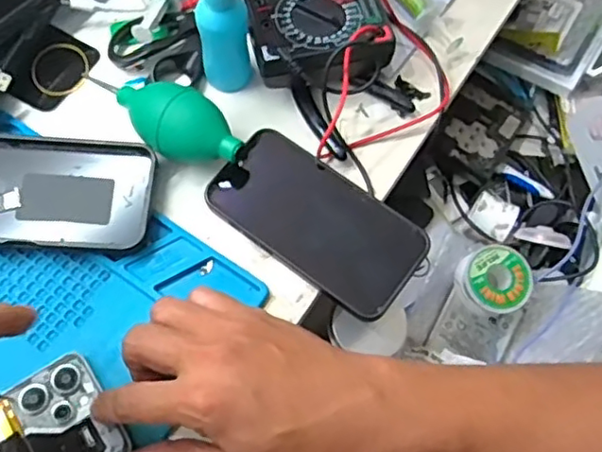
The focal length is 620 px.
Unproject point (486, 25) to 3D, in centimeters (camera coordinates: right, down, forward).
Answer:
(15.3, -16.6, 51.3)

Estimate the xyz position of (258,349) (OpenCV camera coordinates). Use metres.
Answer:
(-0.023, 0.065, 0.330)

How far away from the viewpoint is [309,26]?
452mm

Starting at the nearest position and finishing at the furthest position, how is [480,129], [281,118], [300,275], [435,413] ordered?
[435,413] → [300,275] → [281,118] → [480,129]

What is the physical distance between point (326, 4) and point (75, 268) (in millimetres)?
261

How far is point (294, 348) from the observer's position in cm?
34.1

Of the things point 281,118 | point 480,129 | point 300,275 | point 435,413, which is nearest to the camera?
point 435,413

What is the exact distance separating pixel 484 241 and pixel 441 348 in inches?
3.80

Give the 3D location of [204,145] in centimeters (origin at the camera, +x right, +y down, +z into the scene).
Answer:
(-6.5, -5.4, 41.7)

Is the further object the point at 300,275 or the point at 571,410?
the point at 300,275

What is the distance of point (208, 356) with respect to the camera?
0.324m

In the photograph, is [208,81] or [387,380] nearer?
[387,380]

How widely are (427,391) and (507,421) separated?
44 mm

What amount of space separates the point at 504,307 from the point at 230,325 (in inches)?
9.60

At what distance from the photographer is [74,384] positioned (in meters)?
0.378

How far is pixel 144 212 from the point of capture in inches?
16.62

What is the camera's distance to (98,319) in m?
0.403

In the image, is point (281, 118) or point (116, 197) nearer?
point (116, 197)

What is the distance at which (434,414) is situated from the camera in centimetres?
32.9

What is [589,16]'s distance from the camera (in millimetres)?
595

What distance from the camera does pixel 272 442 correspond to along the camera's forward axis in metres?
0.317

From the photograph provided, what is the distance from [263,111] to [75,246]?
169mm

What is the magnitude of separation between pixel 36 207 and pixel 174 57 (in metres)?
0.154
